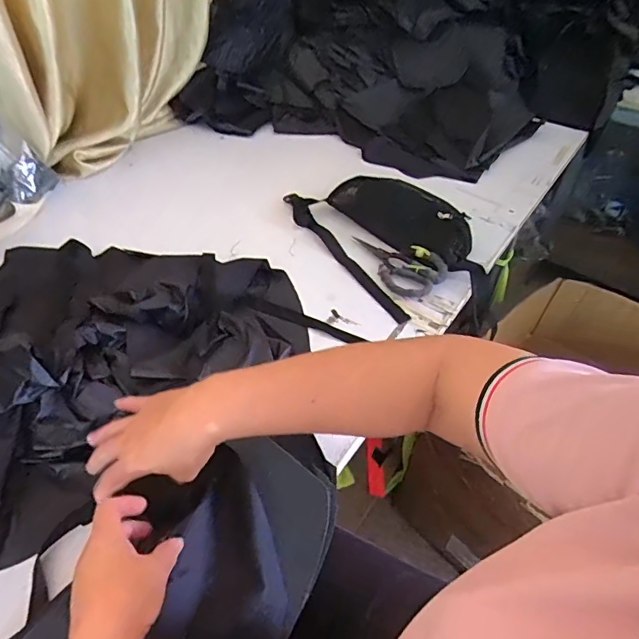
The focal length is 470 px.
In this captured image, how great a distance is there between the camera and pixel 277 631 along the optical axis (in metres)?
0.423

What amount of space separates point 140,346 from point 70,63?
65.7 cm

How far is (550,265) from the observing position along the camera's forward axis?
176.2 centimetres

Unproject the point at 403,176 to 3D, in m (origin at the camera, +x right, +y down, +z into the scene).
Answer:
(0.175, -0.300, 0.988)

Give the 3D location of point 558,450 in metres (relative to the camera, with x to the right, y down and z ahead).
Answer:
(0.134, 0.074, 0.266)

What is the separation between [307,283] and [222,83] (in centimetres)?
67.5

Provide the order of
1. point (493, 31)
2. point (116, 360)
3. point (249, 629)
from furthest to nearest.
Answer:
1. point (493, 31)
2. point (116, 360)
3. point (249, 629)

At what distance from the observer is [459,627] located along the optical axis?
0.280 metres

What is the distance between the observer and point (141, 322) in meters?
0.653

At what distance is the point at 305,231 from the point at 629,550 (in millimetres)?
717

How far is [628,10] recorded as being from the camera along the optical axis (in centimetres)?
144.4

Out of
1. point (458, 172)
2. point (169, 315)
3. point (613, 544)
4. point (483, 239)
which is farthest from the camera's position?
point (458, 172)

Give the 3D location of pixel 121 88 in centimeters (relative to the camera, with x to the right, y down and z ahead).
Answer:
(-37.7, -43.9, 90.2)

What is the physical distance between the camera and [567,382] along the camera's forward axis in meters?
0.299

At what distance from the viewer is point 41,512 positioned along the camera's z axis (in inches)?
20.62

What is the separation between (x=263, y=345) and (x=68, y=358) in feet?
0.798

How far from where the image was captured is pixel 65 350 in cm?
57.8

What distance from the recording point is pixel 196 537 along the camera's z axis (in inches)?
17.13

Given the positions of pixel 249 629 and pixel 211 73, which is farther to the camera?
pixel 211 73

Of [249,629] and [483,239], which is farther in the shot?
[483,239]

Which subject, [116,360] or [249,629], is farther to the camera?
[116,360]

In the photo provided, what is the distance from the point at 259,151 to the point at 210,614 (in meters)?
0.920

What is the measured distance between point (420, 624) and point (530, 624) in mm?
118
